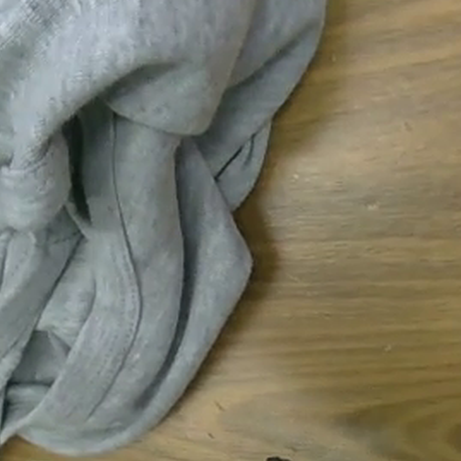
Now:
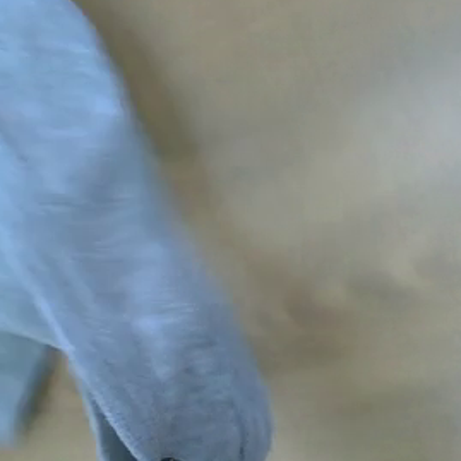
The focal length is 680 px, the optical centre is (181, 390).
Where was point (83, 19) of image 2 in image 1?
out of view
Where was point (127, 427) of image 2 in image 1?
moved
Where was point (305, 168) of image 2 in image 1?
out of view
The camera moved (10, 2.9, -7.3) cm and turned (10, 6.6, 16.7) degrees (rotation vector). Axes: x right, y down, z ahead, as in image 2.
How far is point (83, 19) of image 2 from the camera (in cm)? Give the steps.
Same point in image 1: out of view, so can't triangulate
Estimated depth ≈ 21.5 cm
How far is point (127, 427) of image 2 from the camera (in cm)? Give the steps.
Same point in image 1: it moved, so can't triangulate
Estimated depth ≈ 15.9 cm
